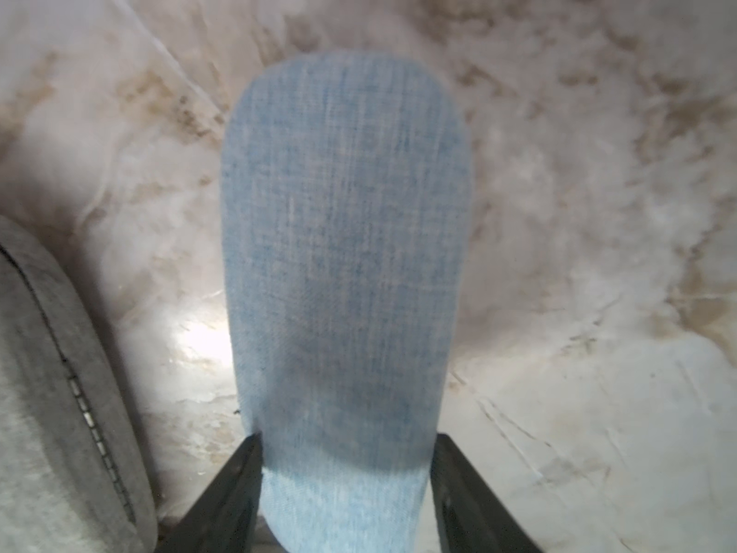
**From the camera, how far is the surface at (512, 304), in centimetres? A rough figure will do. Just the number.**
11

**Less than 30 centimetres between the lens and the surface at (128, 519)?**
yes

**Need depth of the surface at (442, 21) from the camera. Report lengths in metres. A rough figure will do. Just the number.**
0.08

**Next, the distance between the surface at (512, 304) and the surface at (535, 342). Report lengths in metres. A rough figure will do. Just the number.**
0.02

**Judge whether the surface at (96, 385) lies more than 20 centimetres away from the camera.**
no

